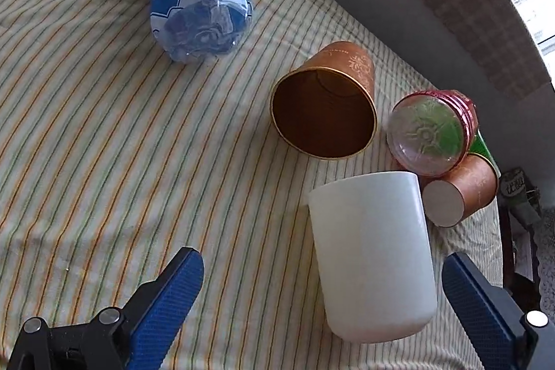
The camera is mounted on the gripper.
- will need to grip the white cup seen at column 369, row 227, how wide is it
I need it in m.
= 0.065
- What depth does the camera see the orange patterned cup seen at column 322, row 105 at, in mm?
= 247
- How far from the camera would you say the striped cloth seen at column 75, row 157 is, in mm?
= 121
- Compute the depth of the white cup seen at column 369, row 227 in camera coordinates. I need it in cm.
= 15.7
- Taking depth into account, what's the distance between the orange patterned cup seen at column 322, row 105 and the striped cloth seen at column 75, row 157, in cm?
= 18.5
